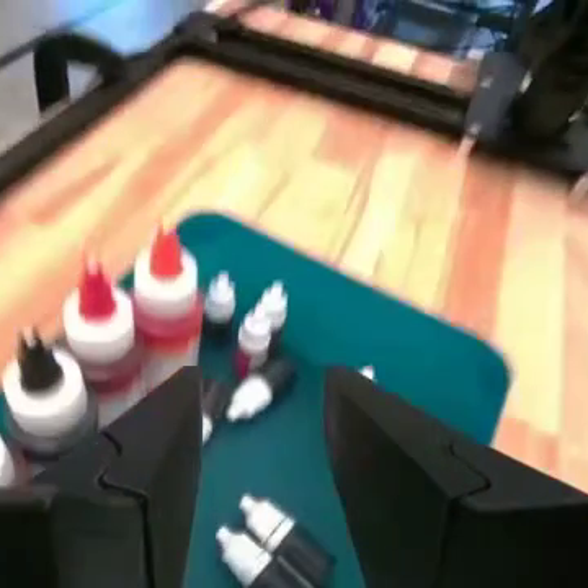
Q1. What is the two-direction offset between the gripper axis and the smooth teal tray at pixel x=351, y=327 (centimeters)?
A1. Go 6.3 cm to the right and 6.0 cm down.

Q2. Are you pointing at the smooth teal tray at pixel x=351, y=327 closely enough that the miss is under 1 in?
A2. no

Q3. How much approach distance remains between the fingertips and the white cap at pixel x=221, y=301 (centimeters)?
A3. The white cap at pixel x=221, y=301 is 18.0 cm ahead.

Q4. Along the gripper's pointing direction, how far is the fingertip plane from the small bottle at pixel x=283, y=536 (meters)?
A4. Approximately 0.089 m.

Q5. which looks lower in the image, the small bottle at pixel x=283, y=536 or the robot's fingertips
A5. The small bottle at pixel x=283, y=536 is lower in the image.

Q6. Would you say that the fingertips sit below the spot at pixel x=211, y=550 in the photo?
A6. No.

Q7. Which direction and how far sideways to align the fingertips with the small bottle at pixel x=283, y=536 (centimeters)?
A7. 1.8 cm to the right, more or less.

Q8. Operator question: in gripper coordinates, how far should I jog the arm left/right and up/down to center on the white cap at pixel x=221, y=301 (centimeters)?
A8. To center the white cap at pixel x=221, y=301 on the tool axis, the gripper moves 1.0 cm to the left and 4.6 cm down.

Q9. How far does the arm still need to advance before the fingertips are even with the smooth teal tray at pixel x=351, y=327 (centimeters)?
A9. 17.6 cm from the fingertips.

